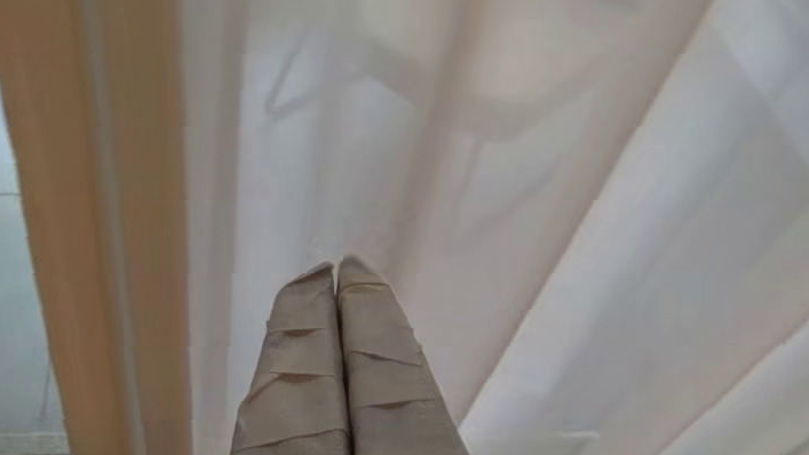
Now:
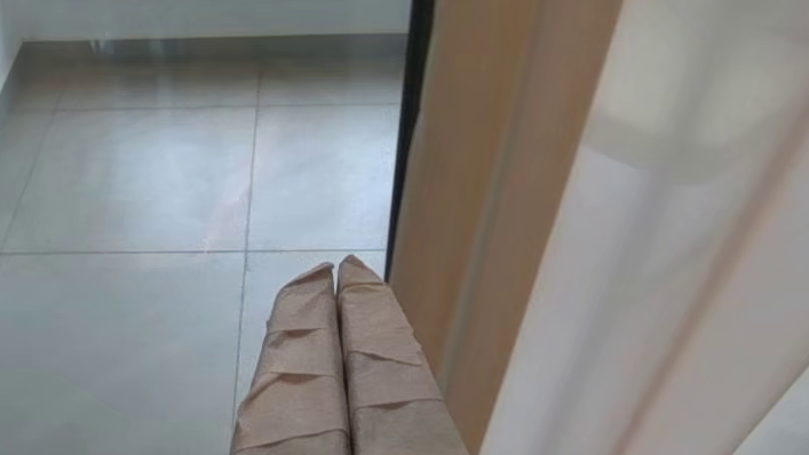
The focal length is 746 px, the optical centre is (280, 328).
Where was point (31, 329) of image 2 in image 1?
out of view
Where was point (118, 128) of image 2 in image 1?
out of view
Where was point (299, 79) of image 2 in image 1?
hidden
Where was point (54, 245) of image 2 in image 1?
out of view
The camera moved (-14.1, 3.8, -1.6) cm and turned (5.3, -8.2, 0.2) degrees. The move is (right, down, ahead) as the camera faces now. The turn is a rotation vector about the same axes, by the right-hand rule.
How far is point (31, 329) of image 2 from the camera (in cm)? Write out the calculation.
Match in image 1: out of view, so can't triangulate
Depth ≈ 158.1 cm
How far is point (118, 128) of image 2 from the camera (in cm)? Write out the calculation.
Match in image 1: out of view, so can't triangulate
Depth ≈ 199.4 cm
